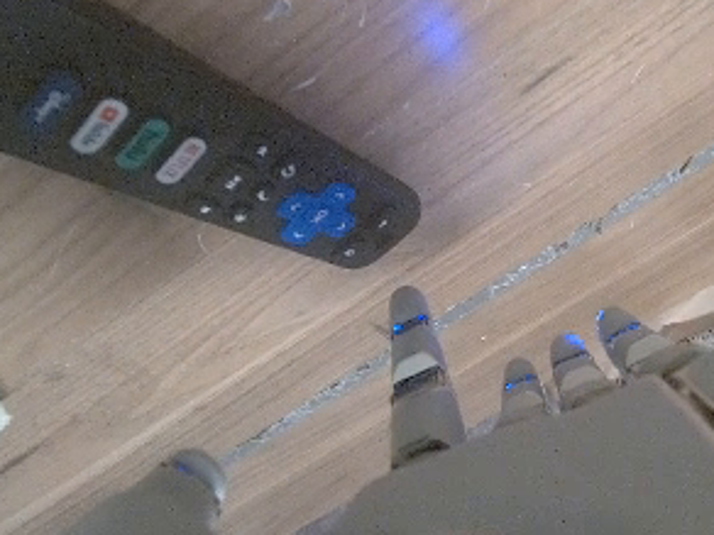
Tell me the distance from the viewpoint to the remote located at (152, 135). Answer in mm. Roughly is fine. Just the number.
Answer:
153
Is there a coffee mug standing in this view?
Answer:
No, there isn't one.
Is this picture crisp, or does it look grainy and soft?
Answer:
It looks grainy and soft, with fine detail blurred.
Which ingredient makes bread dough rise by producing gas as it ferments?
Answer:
Yeast
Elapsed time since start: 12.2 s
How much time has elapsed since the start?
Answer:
12.2 seconds have elapsed since the start.
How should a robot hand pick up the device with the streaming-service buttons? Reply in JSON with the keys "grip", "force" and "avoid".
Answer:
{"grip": "hold it by its long side edges", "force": "gentle but firm", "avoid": "pressing the buttons"}
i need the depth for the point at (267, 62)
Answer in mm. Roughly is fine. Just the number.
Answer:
164
